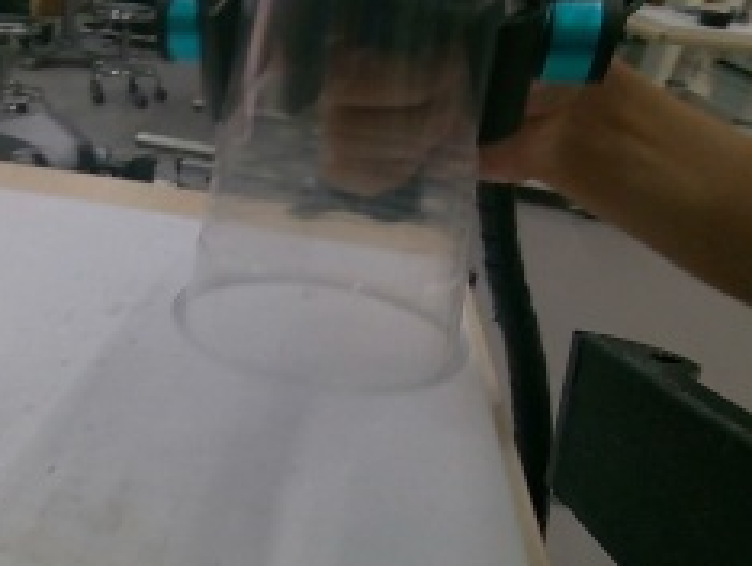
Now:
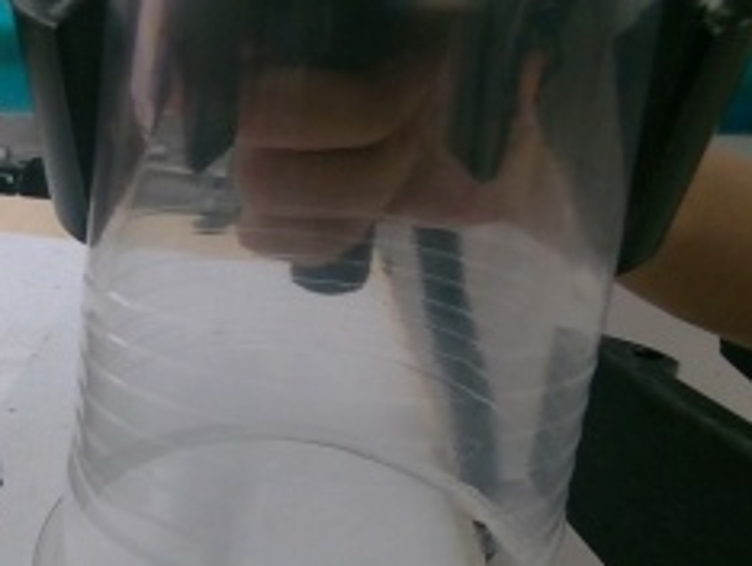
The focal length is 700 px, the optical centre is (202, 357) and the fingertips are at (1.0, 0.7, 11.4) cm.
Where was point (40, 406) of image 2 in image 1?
[155, 340]
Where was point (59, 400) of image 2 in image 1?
[170, 338]
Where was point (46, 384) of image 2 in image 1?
[159, 325]
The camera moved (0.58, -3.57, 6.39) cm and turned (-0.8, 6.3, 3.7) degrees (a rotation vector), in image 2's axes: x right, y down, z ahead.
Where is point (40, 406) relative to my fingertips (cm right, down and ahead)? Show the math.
Same point in image 1: (155, 340)
Lens distortion: small
Corrected for the turn = (155, 340) rotated by (0.8, -6.3, -3.7) degrees = (75, 336)
Disparity in y = 336 - 406 = -70 px
Pixels from centre = 336 - 357 = -21 px
Depth = (focal length * move down - pixels from centre * move ahead) / disparity = (700 * (-3.57) - (-21) * 6.39) / (-70) = (-2499 - (-134.19)) / (-70) = -2364.81 / (-70) = 33.8 cm
Right of the camera = (x - centre x) * depth / focal length = (40 - 202) * 33.8 / 700 = -7.8 cm
Down from the camera = (y - centre y) * depth / focal length = (406 - 357) * 33.8 / 700 = 2.4 cm
From the fingertips = (right, down, depth) - fingertips = (-7.8, 2.4, 33.8) - (1.0, 0.7, 11.4) = (-8.8, 1.7, 22.4) cm
Is that point where the fingertips would close? no
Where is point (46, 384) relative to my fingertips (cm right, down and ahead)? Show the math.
Same point in image 1: (159, 325)
Lens distortion: small
Corrected for the turn = (159, 325) rotated by (0.8, -6.3, -3.7) degrees = (79, 320)
Disparity in y = 320 - 384 = -64 px
Pixels from centre = 320 - 357 = -37 px
Depth = (focal length * move down - pixels from centre * move ahead) / disparity = (700 * (-3.57) - (-37) * 6.39) / (-64) = (-2499 - (-236.43)) / (-64) = -2262.57 / (-64) = 35.4 cm
Right of the camera = (x - centre x) * depth / focal length = (46 - 202) * 35.4 / 700 = -7.9 cm
Down from the camera = (y - centre y) * depth / focal length = (384 - 357) * 35.4 / 700 = 1.4 cm
From the fingertips = (right, down, depth) - fingertips = (-7.9, 1.4, 35.4) - (1.0, 0.7, 11.4) = (-8.9, 0.7, 24.0) cm
Is that point where the fingertips would close? no
